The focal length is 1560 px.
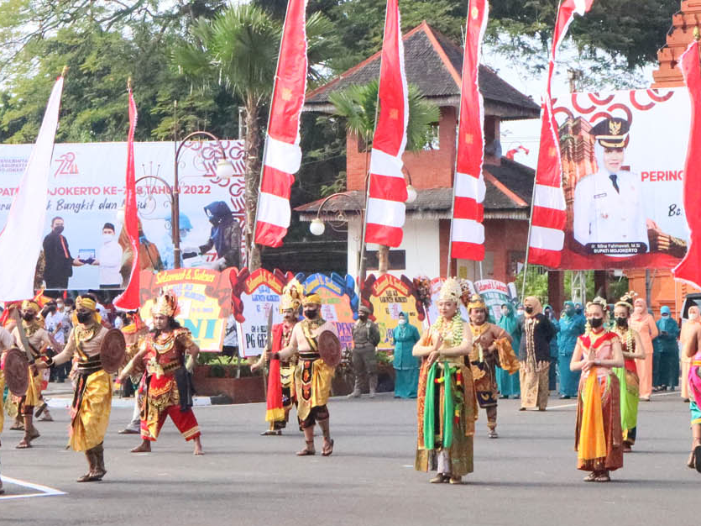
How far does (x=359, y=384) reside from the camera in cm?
2850

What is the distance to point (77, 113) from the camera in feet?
162

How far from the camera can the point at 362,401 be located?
27.0 meters

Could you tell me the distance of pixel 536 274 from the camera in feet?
139

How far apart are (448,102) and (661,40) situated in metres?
11.0

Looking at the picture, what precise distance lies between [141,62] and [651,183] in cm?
1890

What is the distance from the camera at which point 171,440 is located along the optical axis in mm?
19601

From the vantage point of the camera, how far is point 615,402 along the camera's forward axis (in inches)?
558

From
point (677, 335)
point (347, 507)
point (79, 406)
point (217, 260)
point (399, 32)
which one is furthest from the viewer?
point (217, 260)

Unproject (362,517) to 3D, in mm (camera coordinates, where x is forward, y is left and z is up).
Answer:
(11309, -86, -1828)

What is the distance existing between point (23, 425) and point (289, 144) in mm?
4932

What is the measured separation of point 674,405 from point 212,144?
20231mm

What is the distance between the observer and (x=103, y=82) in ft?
159

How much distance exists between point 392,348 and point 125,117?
2199 centimetres

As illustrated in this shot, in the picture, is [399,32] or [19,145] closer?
[399,32]

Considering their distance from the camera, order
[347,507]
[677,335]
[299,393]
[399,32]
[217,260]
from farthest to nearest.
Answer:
[217,260] → [677,335] → [399,32] → [299,393] → [347,507]

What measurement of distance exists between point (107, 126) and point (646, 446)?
1351 inches

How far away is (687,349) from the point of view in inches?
554

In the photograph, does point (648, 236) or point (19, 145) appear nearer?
point (648, 236)

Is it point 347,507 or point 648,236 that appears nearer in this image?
point 347,507

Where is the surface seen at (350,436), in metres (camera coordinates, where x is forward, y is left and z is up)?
(19.36, 0.00, -2.14)

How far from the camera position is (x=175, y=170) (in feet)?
127

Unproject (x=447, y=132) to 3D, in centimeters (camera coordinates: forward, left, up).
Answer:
(3949, -247, 332)
